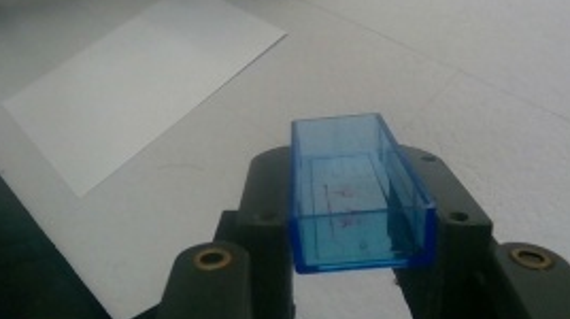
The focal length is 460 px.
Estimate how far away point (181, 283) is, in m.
0.066
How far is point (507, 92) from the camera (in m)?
0.227
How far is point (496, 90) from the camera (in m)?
0.229
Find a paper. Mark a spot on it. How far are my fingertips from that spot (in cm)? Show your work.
Where the fingertips would meet: pixel (337, 185), depth ≈ 11.2 cm
Paper: pixel (103, 105), depth ≈ 26.8 cm
Forward = object depth - fingertip depth = 26.8 - 11.2 = 15.6 cm
Right of the fingertips ≈ -12.4 cm
Down from the fingertips ≈ -3.8 cm
Distance = sqrt(forward^2 + right^2 + down^2) = sqrt(15.6^2 + (-12.4)^2 + (-3.8)^2) = 20.3 cm
